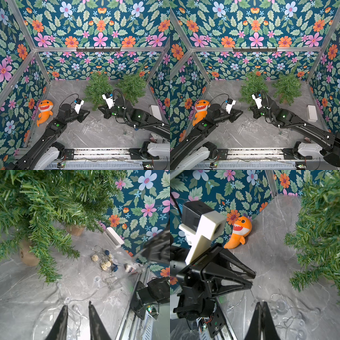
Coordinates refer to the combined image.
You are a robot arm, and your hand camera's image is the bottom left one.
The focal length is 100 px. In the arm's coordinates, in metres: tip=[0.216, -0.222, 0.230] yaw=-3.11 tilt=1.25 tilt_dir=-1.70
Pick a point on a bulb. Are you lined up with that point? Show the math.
Bulb: at (76, 308)
Where the gripper would land if lowered straight down: (43, 333)
Error right in the image ≈ 0.088 m
Error up in the image ≈ 0.064 m
Image right, in the arm's axes = (cos(yaw), sin(yaw)) = (cos(-3.11), sin(-3.11)) = (-1.000, -0.032)
Image up, in the arm's axes = (-sin(yaw), cos(yaw)) = (0.032, -1.000)
Move = error right × image right + error up × image up = 0.088 × (-1.000, -0.032) + 0.064 × (0.032, -1.000) = (-0.086, -0.067) m
New position = tip + move = (0.216, -0.222) + (-0.086, -0.067) = (0.130, -0.289) m
Distance to move = √((-0.086)² + (-0.067)²) = 0.109 m
Lined up (within 0.02 m)? 0.109 ≥ 0.02, so no
